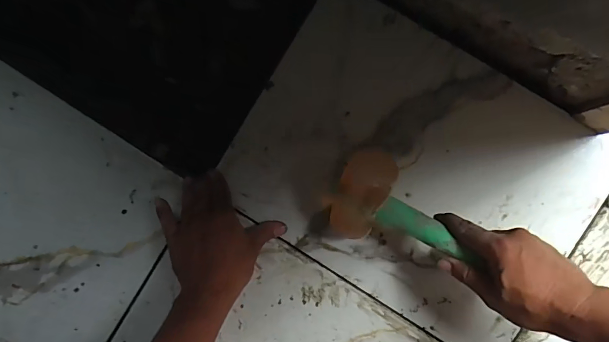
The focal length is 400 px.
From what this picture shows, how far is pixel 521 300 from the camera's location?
1.041ft

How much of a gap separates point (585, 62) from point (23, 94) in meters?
0.632

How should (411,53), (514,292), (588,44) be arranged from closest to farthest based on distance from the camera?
1. (588,44)
2. (514,292)
3. (411,53)

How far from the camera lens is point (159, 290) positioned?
0.518 m

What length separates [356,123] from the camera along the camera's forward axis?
1.520ft

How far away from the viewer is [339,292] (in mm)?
467

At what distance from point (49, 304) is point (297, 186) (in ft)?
1.122

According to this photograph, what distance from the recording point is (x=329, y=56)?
1.543 ft

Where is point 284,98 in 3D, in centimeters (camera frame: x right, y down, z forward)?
(-2.2, -8.7, 48.4)

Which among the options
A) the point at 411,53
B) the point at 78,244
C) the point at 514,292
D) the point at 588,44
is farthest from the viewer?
the point at 78,244

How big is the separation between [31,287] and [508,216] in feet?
1.931

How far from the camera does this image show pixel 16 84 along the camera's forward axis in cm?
53.5

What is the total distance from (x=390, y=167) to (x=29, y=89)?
1.501ft

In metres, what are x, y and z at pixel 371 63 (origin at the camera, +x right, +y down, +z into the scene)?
(0.080, -0.125, 0.459)

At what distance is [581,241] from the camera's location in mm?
420

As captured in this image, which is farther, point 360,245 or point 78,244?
point 78,244

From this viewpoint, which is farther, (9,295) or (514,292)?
(9,295)

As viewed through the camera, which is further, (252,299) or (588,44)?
(252,299)

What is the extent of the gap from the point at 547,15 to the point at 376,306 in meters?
0.341

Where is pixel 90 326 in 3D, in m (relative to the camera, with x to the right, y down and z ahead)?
(-0.259, 0.191, 0.516)

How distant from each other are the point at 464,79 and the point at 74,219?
50.3cm

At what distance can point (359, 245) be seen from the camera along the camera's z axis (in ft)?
1.515

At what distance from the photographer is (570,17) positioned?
10.78 inches
